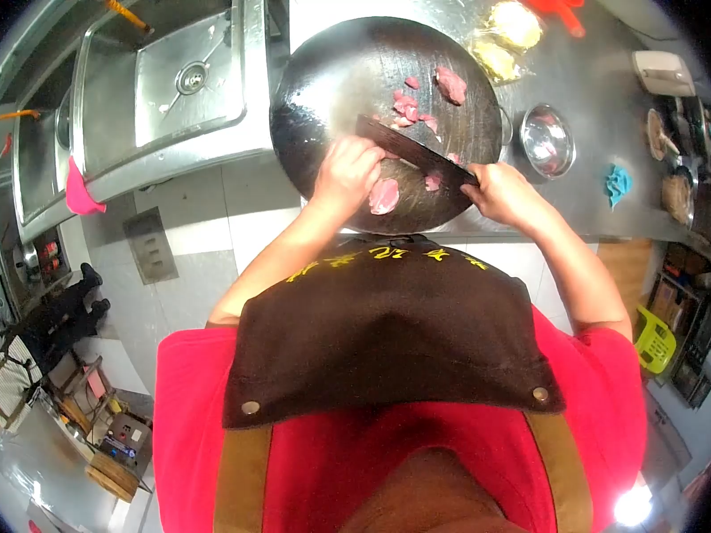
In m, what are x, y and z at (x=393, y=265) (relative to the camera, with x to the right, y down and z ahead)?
(0.033, -0.001, 0.236)

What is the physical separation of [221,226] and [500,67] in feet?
4.26

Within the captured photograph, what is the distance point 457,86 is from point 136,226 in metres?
1.64

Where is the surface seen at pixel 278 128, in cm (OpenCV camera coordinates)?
(-11.4, -20.9, 36.3)

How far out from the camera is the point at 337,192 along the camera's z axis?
346 millimetres

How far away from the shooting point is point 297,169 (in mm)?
387

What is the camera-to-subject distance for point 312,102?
34.9cm

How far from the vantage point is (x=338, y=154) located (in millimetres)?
341

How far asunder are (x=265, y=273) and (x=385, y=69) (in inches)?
13.61

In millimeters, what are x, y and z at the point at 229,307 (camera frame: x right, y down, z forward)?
(-144, 46, 288)

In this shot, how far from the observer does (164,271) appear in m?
1.28

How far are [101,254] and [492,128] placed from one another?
2014mm

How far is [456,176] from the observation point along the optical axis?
1.313 ft

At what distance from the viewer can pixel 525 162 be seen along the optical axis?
1.469ft

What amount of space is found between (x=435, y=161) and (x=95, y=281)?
205.7cm

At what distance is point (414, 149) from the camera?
38.1 cm

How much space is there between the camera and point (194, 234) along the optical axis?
1218 mm
